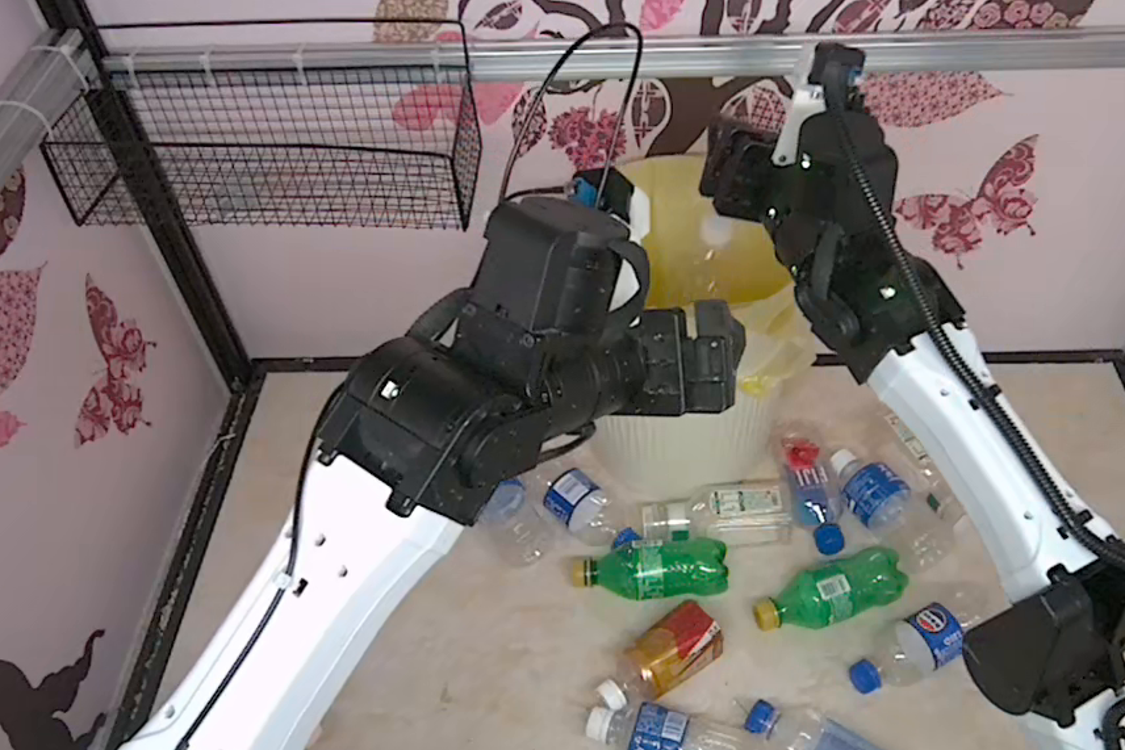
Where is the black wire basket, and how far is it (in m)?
(271, 128), 0.962 m
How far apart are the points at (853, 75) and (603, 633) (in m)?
0.587
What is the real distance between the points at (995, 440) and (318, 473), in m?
0.405
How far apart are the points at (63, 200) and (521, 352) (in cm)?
63.9
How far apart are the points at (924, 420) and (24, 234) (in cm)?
79.0
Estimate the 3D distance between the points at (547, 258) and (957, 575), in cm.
74.1
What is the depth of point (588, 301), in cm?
46.8
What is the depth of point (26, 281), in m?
0.856
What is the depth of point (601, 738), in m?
0.878
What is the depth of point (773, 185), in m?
0.720
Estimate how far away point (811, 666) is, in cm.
96.0
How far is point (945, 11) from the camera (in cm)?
94.4
